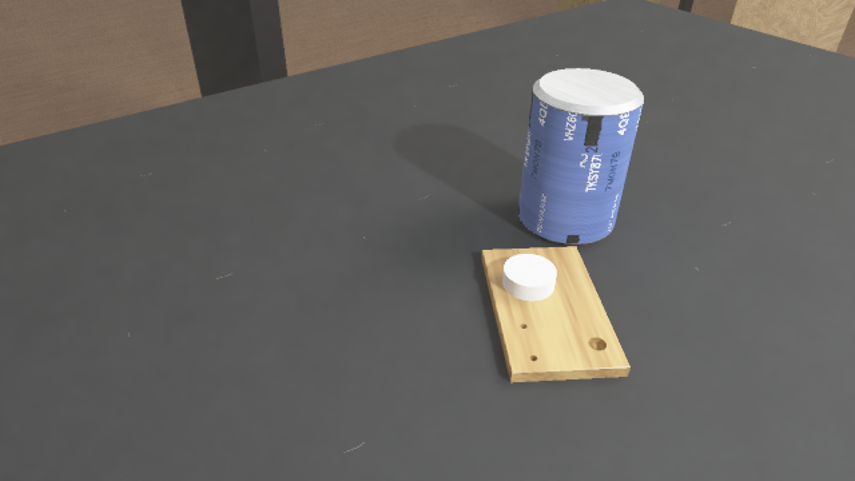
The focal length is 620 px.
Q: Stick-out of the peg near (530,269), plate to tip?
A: around 1.2 cm
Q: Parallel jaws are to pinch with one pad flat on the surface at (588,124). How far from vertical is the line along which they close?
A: around 90°
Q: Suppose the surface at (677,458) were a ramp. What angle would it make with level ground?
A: around 0°
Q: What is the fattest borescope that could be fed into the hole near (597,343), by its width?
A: around 1.1 cm
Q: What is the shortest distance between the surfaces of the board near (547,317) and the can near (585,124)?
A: around 0.8 cm
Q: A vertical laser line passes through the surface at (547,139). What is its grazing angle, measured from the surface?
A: around 0°
